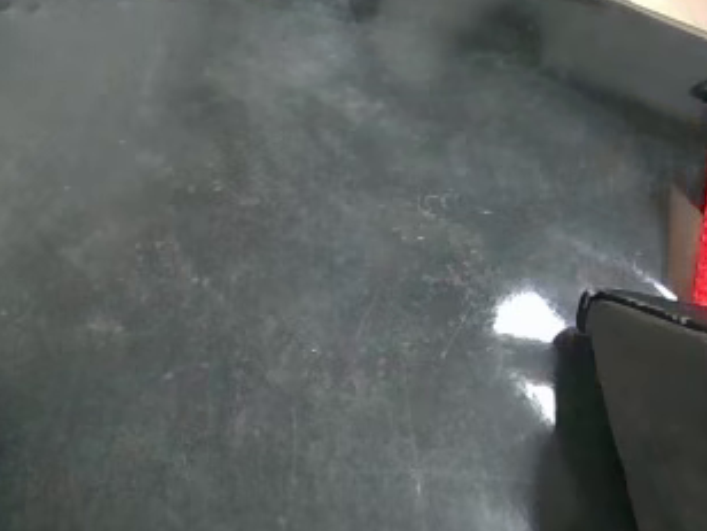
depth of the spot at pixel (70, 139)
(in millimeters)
Estimated at 124 mm.
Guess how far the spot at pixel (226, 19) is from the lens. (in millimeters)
Its depth is about 140 mm.
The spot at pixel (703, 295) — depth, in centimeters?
Depth: 11.2 cm.
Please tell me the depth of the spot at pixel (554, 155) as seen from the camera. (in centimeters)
I'd estimate 13.0 cm.
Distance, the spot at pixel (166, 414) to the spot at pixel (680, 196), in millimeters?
About 72 mm.
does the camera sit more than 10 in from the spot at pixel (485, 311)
Nope.
